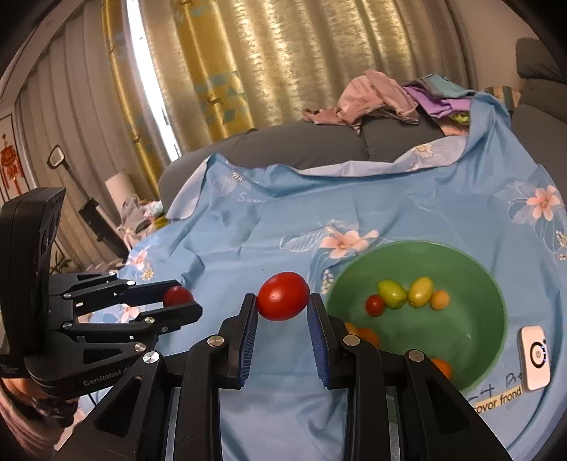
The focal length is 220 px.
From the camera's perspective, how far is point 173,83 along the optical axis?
0.804 metres

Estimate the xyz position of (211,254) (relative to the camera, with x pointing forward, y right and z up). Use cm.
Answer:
(44.1, -14.8, -2.2)

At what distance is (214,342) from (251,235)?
410 mm

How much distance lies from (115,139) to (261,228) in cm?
127.6

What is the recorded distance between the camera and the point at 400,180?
52.6 cm

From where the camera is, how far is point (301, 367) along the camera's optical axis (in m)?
0.219

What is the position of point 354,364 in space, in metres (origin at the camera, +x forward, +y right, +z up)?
(0.067, 0.026, -0.043)

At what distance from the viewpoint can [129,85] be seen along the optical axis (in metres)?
0.747

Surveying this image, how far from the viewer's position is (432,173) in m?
0.464

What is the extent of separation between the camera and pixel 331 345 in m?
0.075

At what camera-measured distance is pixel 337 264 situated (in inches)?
12.64

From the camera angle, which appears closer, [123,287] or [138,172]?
[123,287]

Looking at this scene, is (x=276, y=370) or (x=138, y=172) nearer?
(x=276, y=370)

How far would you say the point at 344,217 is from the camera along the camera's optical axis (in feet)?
1.512

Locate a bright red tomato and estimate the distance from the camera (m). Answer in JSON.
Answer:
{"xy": [282, 296], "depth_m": 0.111}

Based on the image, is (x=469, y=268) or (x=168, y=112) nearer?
(x=469, y=268)

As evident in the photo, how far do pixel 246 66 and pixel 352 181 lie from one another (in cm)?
80.8

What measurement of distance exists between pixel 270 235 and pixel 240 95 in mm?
884
